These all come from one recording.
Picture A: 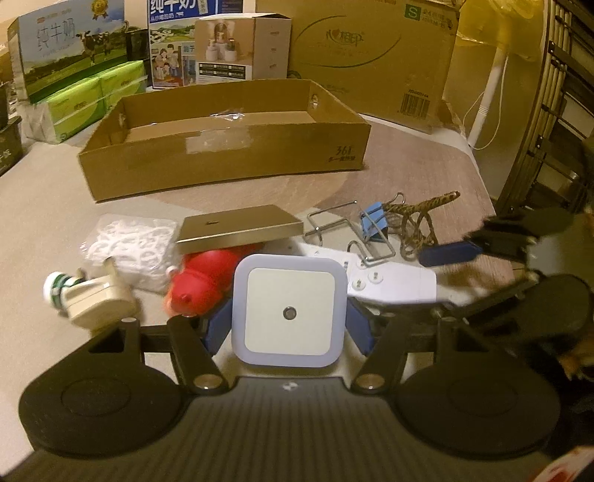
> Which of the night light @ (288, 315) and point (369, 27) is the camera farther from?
Point (369, 27), I'd say.
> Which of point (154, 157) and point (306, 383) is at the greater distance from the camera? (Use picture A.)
Point (154, 157) is more distant.
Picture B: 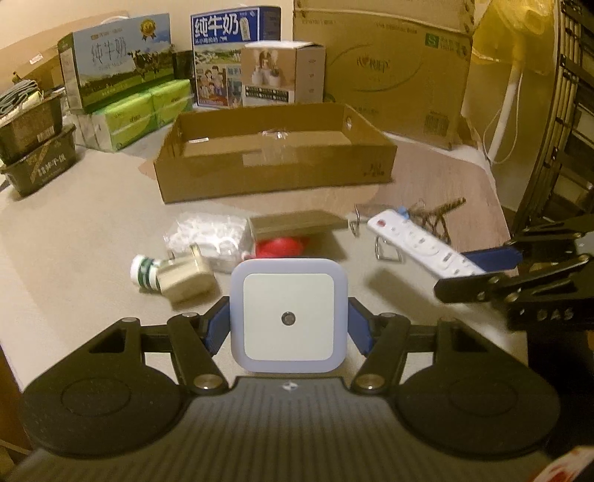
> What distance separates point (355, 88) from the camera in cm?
53.4 cm.
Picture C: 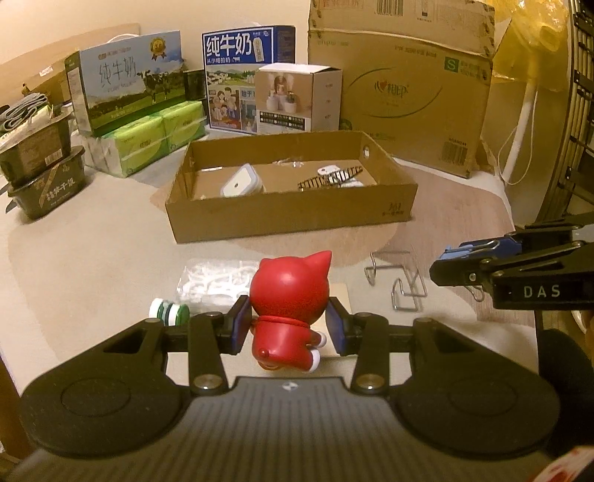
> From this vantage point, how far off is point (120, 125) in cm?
About 48.5 cm from the camera.
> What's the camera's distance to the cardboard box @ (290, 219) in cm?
That's 34.4 cm.
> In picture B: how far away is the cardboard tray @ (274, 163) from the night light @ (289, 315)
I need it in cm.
Roughly 24.6 cm.
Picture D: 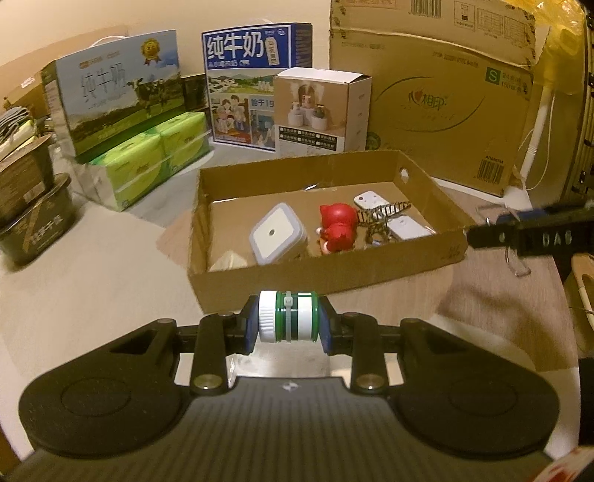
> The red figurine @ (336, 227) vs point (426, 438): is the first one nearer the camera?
no
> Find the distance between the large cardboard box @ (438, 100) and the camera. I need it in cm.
The depth is 39.8 cm.
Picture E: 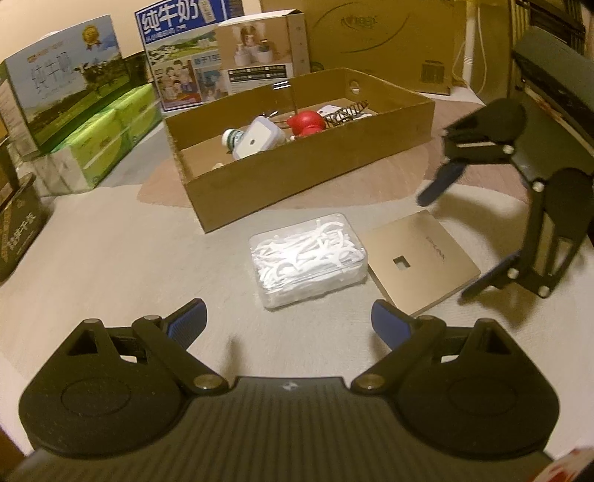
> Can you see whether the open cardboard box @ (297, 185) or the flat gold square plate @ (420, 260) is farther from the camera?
The open cardboard box is the farther one.
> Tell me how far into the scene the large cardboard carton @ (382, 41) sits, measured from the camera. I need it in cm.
Its depth is about 42.7 cm.
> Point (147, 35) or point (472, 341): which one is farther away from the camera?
That's point (147, 35).
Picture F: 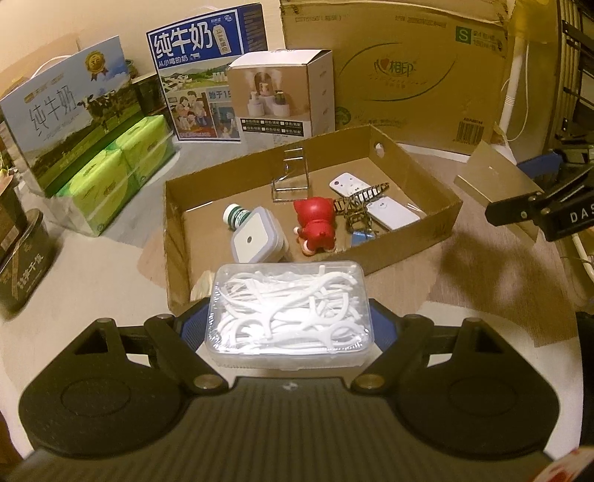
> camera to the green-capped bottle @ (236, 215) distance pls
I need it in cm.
Roughly 33.9 cm.
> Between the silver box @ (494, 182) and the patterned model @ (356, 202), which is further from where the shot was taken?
The patterned model is the more distant one.
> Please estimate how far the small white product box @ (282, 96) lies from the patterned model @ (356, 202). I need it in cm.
The distance is about 18.1 cm.
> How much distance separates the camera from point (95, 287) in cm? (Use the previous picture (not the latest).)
Point (95, 287) sits about 23.3 cm away.
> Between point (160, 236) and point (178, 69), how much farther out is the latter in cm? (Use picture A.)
by 31.7 cm
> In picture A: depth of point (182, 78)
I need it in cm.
Around 53.1 cm.
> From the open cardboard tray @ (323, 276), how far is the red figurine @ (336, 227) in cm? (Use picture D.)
About 8.1 cm apart.
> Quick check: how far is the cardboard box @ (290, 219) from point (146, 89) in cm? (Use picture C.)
My estimate is 47.5 cm.
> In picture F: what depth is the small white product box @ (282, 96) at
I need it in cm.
I'd estimate 35.5 cm.
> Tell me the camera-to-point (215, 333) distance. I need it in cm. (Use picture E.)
Approximately 19.3 cm.
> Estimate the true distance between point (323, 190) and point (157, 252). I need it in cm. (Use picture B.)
Roughly 23.0 cm.
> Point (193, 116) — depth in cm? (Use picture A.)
It's about 41.7 cm away.
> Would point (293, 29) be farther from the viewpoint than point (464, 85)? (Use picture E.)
no
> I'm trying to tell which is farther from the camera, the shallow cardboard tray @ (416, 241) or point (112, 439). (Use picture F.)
I think the shallow cardboard tray @ (416, 241).
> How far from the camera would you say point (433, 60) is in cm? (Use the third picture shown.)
Approximately 39.7 cm.
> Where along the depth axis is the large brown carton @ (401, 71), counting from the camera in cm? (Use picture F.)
Somewhere near 37.6 cm.
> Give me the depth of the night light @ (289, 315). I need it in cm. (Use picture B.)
About 12.8 cm.
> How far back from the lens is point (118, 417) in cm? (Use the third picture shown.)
4.1 cm from the camera.
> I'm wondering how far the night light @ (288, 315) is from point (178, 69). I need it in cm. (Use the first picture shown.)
About 62.6 cm.
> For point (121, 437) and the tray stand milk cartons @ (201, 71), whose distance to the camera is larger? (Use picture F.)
I think the tray stand milk cartons @ (201, 71).
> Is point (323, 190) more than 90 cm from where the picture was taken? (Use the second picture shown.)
no
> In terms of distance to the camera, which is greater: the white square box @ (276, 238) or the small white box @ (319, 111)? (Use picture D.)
That's the small white box.
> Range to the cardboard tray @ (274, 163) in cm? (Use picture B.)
33.7 cm or so.
